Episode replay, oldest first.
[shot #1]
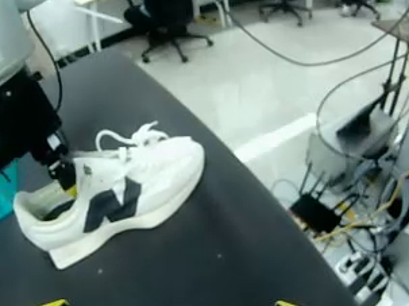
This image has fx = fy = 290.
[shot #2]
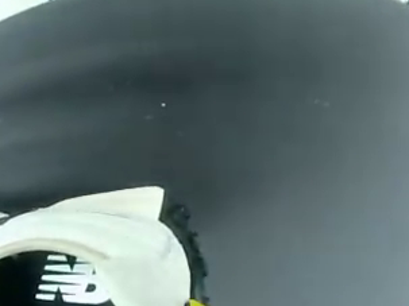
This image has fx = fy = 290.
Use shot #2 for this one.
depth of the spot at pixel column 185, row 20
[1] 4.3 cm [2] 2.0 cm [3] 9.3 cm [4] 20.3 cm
[4]
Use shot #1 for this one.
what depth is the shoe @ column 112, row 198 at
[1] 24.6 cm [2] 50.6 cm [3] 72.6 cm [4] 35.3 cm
[4]
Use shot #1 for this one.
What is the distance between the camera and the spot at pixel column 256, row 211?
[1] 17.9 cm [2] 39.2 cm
[2]
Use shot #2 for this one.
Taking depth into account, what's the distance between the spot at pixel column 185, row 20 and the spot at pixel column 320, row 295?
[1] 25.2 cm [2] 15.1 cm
[1]
